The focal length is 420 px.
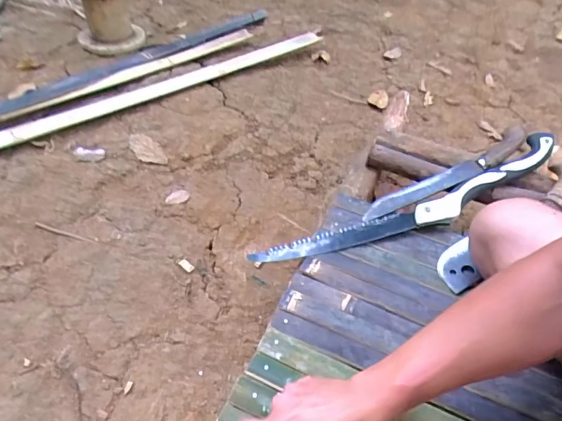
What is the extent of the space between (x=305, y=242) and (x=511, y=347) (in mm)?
369

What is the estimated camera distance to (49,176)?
0.89 metres

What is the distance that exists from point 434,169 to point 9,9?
1.56 metres

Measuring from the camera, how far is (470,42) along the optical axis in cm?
169.2

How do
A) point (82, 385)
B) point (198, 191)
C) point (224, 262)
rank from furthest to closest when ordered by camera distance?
point (198, 191) → point (224, 262) → point (82, 385)

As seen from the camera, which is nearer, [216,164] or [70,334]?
[70,334]

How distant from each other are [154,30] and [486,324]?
1436mm

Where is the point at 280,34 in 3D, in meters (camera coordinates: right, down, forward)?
(-0.001, -0.637, 1.522)

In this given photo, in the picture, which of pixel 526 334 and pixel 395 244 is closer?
pixel 526 334

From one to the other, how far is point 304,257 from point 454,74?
1.09m

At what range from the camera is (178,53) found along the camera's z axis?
1.30 metres

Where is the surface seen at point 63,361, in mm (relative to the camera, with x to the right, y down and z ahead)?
(-317, 220, 614)

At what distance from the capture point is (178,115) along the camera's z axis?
1.09 metres

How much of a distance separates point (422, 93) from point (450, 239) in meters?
0.76

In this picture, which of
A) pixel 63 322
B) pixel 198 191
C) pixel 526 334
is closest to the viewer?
pixel 526 334

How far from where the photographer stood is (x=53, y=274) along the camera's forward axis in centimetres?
72.0

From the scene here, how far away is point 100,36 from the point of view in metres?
1.32

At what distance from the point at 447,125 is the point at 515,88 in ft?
1.34

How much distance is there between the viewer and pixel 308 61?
1.42m

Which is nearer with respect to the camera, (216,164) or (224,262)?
(224,262)

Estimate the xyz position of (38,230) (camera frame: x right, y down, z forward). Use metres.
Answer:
(-0.454, 0.037, 0.787)

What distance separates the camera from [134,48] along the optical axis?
134.0 cm

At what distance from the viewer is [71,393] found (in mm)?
582
